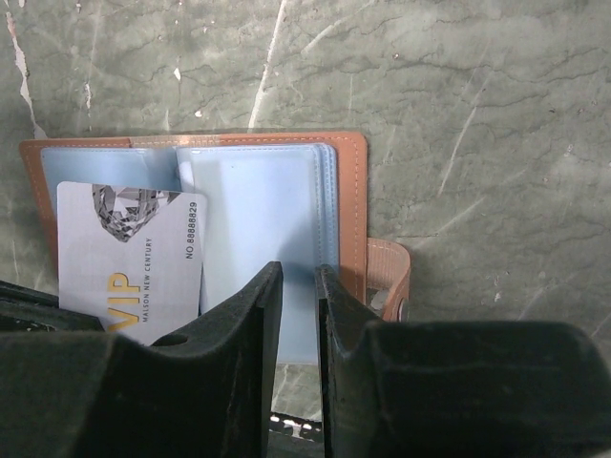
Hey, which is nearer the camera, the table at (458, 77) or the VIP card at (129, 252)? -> The table.
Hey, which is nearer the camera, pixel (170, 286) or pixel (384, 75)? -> Pixel (384, 75).
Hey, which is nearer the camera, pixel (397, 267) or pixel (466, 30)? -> Pixel (466, 30).
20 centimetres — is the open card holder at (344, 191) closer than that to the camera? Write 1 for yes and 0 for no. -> 1
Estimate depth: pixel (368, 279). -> About 15.0 centimetres.
